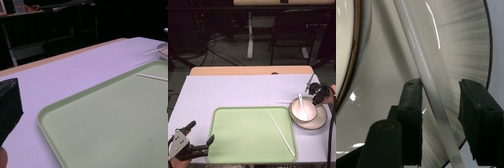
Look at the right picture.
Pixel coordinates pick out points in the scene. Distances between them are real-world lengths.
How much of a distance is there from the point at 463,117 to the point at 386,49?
2.46 inches

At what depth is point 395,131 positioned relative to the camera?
0.217ft

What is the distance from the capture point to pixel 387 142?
61mm

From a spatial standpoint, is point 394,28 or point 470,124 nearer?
point 470,124

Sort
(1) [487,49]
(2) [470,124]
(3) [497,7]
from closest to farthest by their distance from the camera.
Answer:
1. (2) [470,124]
2. (1) [487,49]
3. (3) [497,7]

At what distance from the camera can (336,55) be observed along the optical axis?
0.105 m

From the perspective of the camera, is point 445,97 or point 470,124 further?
point 445,97

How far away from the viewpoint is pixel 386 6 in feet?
0.374

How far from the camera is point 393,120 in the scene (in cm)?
7.1

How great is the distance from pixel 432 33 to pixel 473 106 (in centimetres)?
5.5

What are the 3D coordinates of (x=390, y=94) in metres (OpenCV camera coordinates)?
(-0.019, 0.006, 0.129)

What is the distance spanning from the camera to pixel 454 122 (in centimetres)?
10.9

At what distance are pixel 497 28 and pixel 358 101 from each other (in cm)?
10.1

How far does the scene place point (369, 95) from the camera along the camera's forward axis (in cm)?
12.8

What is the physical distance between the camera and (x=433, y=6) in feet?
0.354

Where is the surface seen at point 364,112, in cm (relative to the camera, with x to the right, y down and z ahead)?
(-3.6, 1.8, 13.0)

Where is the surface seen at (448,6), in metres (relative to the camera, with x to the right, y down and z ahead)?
(0.015, -0.041, 0.105)

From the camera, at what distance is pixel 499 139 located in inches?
2.83

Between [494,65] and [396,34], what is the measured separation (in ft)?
0.225

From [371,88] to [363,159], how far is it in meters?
0.077

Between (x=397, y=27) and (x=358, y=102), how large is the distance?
5.4 centimetres

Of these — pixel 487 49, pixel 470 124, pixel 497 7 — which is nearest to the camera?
pixel 470 124
